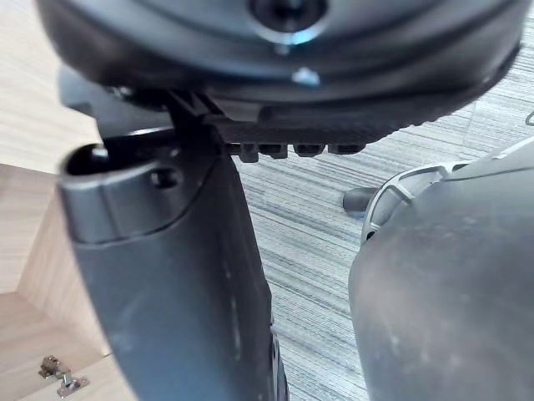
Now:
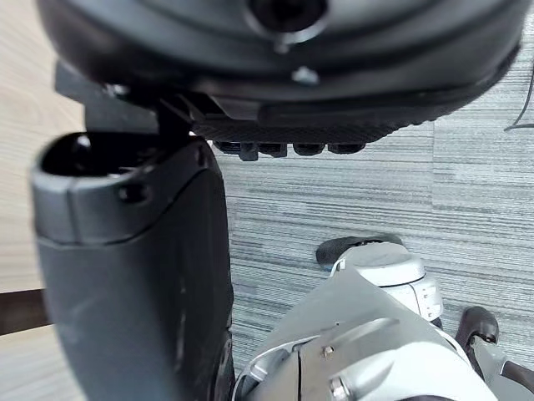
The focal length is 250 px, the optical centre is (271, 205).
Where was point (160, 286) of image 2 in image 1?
on the gripper
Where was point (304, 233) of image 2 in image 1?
[309, 191]
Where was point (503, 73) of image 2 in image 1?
on the gripper
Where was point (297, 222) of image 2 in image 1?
[304, 179]
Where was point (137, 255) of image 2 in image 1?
on the gripper
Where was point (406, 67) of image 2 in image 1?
on the gripper
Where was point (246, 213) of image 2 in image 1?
hidden
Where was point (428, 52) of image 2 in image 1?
on the gripper
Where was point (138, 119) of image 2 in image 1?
moved
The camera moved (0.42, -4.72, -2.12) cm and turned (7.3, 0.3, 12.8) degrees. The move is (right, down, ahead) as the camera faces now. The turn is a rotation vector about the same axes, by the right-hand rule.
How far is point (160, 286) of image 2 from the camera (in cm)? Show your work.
Same point in image 1: it moves with the camera, so can't triangulate
Depth ≈ 4.5 cm
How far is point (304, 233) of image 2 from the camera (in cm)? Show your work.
Same point in image 1: (309, 191)
Lens distortion: small
Without the rotation = (309, 191) rotated by (-7.3, -0.3, -12.8) degrees = (307, 215)
Shift in y = 215 − 233 = -18 px
Pixels from centre = 215 − 205 = 10 px
Depth = (focal length × move down − pixels from centre × move ahead) / shift = (250 × (-4.72) − 10 × (-2.12)) / (-18) = (-1180 − (-21.2)) / (-18) = -1158.8 / (-18) = 64.4 cm
